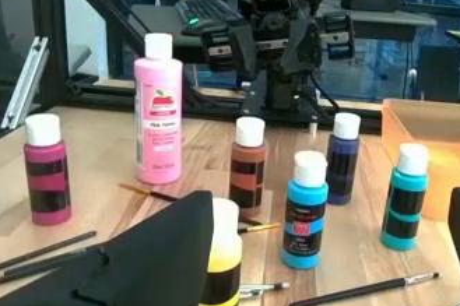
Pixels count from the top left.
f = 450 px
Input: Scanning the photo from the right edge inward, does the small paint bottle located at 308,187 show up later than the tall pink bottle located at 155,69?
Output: No
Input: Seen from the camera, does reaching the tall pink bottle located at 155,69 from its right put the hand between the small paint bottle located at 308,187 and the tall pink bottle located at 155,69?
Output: Yes
